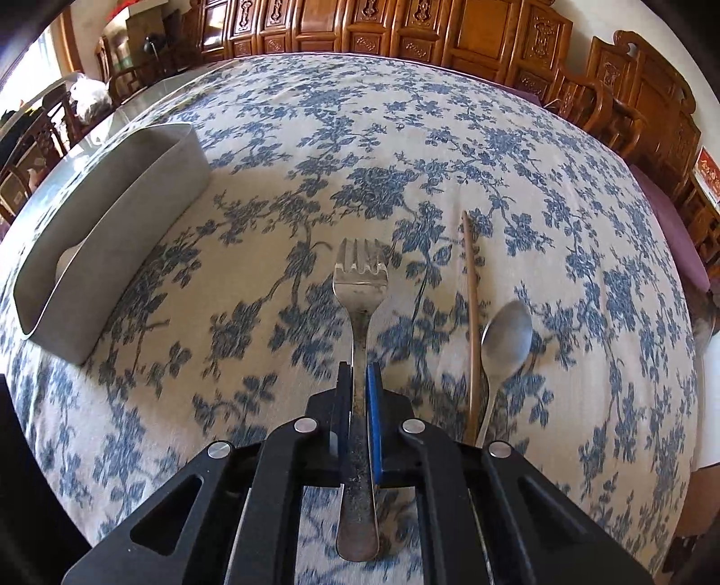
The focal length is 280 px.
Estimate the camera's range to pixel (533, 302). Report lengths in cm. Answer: Roughly 15.3 centimeters.
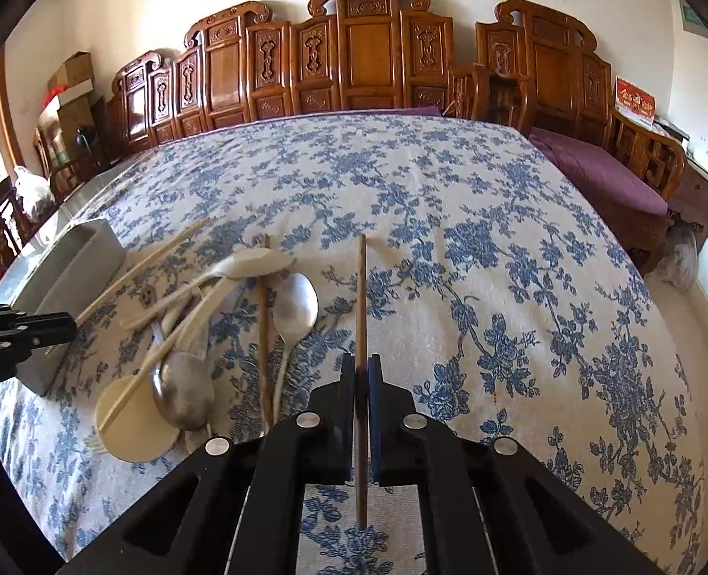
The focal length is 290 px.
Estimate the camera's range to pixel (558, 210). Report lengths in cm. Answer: Roughly 26.8 centimeters.
